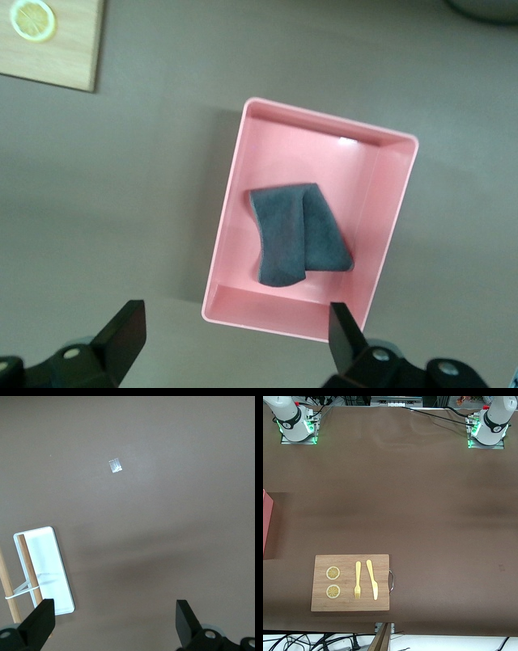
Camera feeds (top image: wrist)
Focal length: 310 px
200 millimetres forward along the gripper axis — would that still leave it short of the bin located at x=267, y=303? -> Yes
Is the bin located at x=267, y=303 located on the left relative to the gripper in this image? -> No
